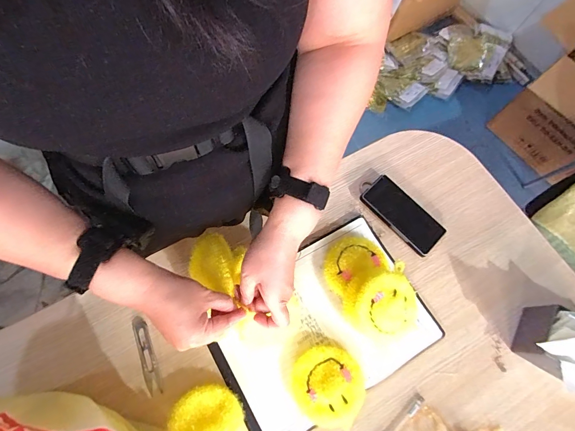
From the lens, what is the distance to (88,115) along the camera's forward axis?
0.828ft

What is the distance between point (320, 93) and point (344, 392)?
44.1 cm

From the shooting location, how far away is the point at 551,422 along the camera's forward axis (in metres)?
0.579

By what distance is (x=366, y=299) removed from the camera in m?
0.520

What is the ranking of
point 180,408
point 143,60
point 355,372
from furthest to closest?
1. point 355,372
2. point 180,408
3. point 143,60

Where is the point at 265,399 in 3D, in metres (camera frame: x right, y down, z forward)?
(-0.037, 0.298, 0.532)

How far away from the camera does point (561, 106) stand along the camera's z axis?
49.80 inches

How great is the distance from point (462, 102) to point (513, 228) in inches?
50.27

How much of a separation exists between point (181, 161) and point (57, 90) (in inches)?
4.84

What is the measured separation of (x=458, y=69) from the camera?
1.675 meters

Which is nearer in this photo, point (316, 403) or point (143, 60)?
point (143, 60)

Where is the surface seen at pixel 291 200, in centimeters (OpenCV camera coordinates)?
(0.3, -1.7, 36.7)

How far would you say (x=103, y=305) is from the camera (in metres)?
0.549

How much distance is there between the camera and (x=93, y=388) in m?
0.505

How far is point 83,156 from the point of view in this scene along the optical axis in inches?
11.40

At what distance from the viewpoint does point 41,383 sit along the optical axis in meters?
0.497

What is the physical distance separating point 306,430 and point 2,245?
490 millimetres

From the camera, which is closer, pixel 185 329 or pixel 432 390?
pixel 185 329

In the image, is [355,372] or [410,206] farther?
[410,206]

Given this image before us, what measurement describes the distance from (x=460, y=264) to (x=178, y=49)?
0.617 m

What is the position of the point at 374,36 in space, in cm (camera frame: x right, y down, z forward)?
(8.7, -18.2, 34.1)

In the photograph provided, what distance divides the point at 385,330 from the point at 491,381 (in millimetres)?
228

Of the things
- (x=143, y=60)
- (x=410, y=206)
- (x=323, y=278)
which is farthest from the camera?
(x=410, y=206)
